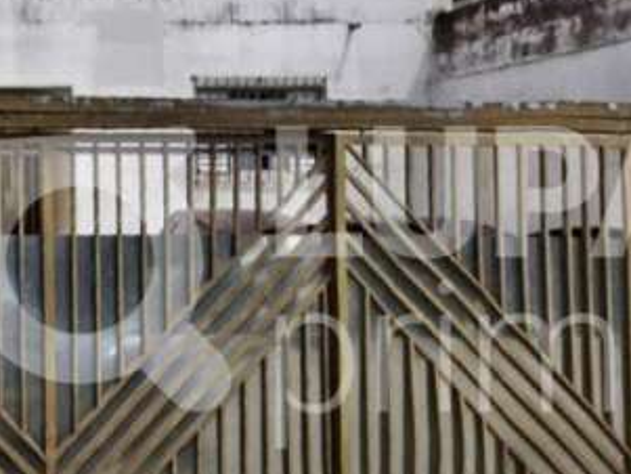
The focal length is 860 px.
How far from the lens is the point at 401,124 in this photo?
322 cm

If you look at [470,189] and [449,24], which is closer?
[470,189]

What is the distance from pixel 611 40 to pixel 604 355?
4708mm

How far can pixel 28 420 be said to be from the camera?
3.07 m

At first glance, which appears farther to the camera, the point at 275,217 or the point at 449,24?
the point at 449,24

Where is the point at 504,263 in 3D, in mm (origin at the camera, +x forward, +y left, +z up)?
(3280, -727, -103)

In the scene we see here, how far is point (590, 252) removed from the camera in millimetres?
3293

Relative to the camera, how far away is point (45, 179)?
127 inches

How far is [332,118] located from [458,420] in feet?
4.05

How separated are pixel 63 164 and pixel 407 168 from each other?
4.35 feet

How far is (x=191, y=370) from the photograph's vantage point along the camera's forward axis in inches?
124

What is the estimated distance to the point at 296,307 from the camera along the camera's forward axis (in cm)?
321

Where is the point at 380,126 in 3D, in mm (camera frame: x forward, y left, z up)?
(3217, -244, 407)

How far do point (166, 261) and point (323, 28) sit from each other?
8004 mm

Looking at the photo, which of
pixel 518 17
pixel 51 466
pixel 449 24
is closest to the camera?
pixel 51 466

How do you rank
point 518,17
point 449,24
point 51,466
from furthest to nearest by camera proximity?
1. point 449,24
2. point 518,17
3. point 51,466

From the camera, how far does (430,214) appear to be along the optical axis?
326 cm

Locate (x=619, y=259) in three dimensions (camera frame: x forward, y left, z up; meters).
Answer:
(3.31, -1.18, -0.09)

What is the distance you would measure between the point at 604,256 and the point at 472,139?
0.69 metres

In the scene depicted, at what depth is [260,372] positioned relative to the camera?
318cm

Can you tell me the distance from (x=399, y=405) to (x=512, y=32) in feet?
21.4

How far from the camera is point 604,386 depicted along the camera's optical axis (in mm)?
3261

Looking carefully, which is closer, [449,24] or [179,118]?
[179,118]
